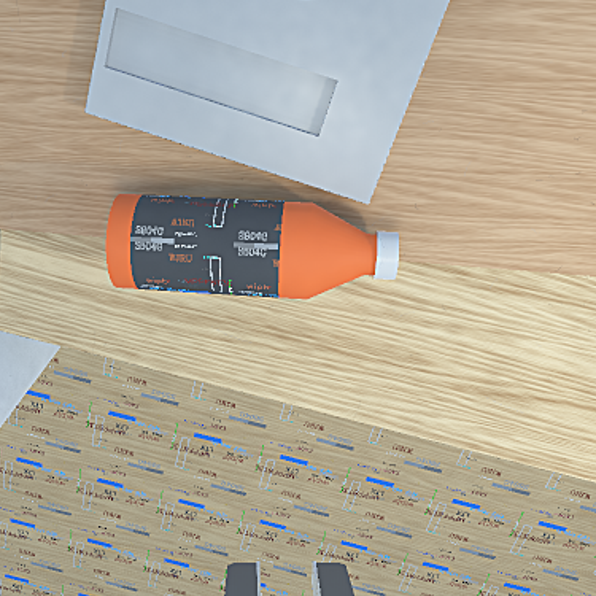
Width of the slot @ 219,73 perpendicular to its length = 1.4 inches
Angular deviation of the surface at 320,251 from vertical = 56 deg
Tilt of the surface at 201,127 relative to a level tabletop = 0 deg
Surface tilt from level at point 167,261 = 0 deg
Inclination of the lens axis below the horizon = 65 deg
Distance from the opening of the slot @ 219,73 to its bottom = 0.2 inches
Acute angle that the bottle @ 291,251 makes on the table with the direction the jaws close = 1 deg
